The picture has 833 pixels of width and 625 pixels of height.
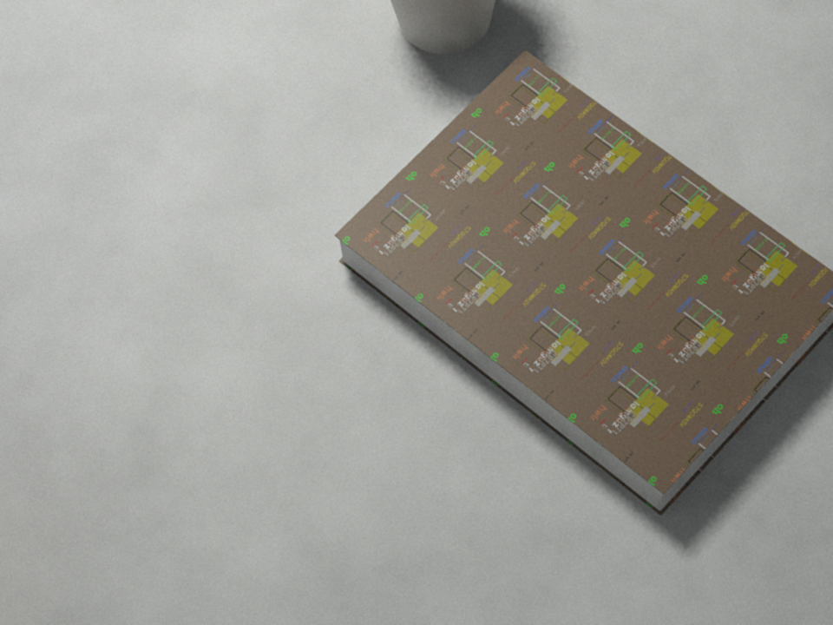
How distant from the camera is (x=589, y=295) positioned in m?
1.27

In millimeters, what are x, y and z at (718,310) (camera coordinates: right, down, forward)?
(169, -1, 1261)

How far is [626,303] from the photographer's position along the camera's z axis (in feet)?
4.16

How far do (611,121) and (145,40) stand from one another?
299 millimetres

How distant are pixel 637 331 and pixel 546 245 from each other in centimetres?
7.4

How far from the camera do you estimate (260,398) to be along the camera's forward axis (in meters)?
1.29

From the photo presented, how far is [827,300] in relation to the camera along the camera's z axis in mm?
1260

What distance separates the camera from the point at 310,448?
4.170 feet

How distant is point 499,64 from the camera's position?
54.39 inches

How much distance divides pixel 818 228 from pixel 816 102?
0.284 ft

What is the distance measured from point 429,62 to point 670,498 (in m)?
0.32

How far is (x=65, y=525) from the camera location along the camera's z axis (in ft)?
4.13

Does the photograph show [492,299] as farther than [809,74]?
No

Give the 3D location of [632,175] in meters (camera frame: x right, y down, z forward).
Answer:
(0.125, -0.079, 1.304)

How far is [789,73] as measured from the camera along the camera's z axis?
4.487 feet

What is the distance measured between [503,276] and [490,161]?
0.08 m

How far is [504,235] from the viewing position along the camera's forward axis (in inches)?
50.80

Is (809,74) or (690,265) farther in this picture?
(809,74)

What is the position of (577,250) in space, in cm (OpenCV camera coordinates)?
(9.1, -3.5, 128.3)

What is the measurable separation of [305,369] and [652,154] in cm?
23.6
